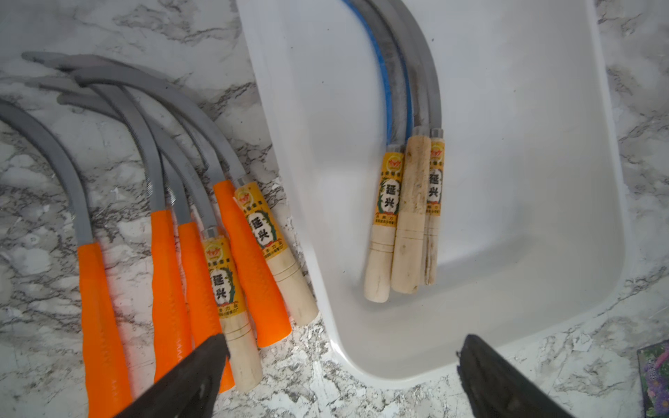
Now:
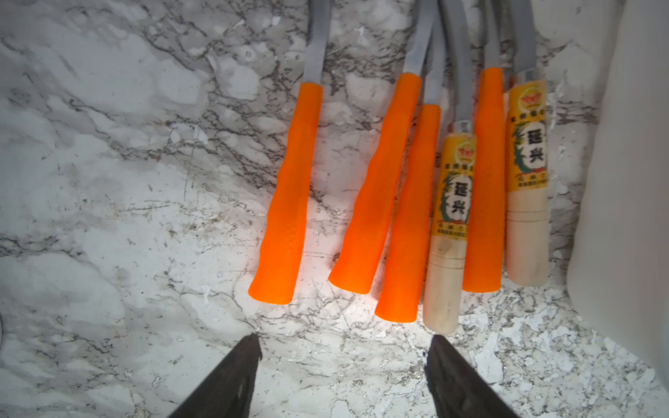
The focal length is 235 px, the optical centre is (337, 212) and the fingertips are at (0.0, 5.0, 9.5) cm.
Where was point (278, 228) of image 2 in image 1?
[92, 363]
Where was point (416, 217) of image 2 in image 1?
[203, 309]
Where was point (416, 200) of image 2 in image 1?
[199, 296]
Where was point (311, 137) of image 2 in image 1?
[100, 282]
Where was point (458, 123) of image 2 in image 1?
[205, 231]
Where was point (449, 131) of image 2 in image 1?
[203, 238]
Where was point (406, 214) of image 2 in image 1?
[193, 310]
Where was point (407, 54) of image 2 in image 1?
[150, 198]
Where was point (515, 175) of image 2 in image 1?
[261, 251]
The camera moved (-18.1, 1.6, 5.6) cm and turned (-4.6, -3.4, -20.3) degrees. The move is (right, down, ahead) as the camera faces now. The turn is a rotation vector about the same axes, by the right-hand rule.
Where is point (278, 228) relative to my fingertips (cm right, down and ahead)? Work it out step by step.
In image 1: (92, 363)
Lens distortion: small
Corrected for the turn = (92, 363) rotated by (4.6, 3.4, 20.3) degrees = (96, 248)
Parallax in x = 96 - 278 = -182 px
Pixels from centre = 96 - 337 = -241 px
Depth = (focal length × move right - pixels from centre × move ahead) / parallax = (235 × (-18.1) - (-241) × 5.6) / (-182) = (-4253.5 - (-1349.6)) / (-182) = -2903.9 / (-182) = 16.0 cm
Right of the camera = (x - centre x) × depth / focal length = (278 - 337) × 16.0 / 235 = -4.0 cm
Down from the camera = (y - centre y) × depth / focal length = (228 - 212) × 16.0 / 235 = 1.1 cm
From the fingertips = (right, down, depth) - fingertips = (-4.0, 1.1, 16.0) - (0.0, 5.0, 9.5) = (-4.0, -3.9, 6.5) cm
Would the fingertips close on that exact spot? no
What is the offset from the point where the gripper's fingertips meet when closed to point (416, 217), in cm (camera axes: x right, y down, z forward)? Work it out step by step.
In image 1: (203, 309)
Lens distortion: small
Corrected for the turn = (203, 309) rotated by (4.6, 3.4, 20.3) degrees = (203, 238)
Parallax in x = 203 - 416 = -213 px
Pixels from centre = 203 - 337 = -134 px
Depth = (focal length × move right - pixels from centre × move ahead) / parallax = (235 × (-18.1) - (-134) × 5.6) / (-213) = (-4253.5 - (-750.4)) / (-213) = -3503.1 / (-213) = 16.4 cm
Right of the camera = (x - centre x) × depth / focal length = (416 - 337) × 16.4 / 235 = 5.5 cm
Down from the camera = (y - centre y) × depth / focal length = (217 - 212) × 16.4 / 235 = 0.3 cm
From the fingertips = (right, down, depth) - fingertips = (5.5, 0.3, 16.4) - (0.0, 5.0, 9.5) = (5.5, -4.7, 6.9) cm
Would the fingertips close on that exact spot? no
